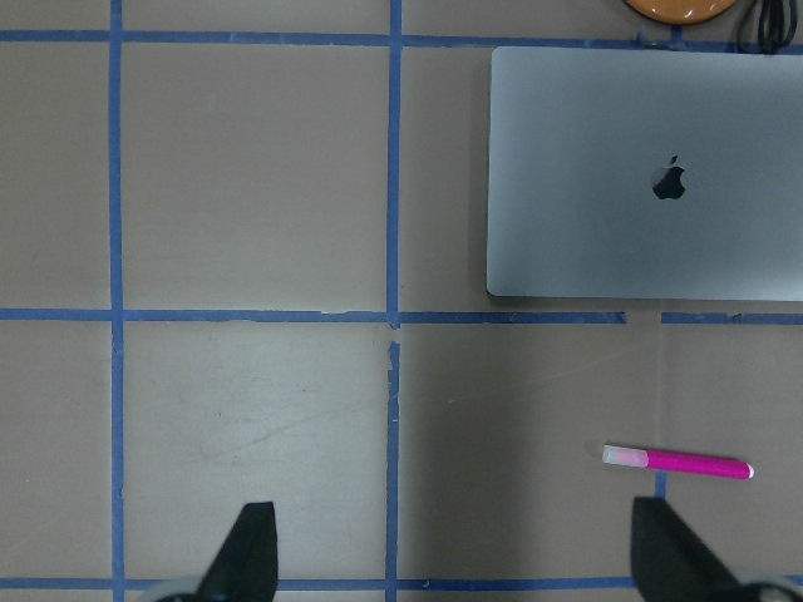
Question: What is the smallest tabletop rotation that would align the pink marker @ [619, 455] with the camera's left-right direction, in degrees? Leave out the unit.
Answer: 7

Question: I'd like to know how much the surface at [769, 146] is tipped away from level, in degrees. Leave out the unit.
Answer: 1

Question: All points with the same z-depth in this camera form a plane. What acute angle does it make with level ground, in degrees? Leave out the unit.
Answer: 2

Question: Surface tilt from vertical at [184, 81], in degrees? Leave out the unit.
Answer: 90

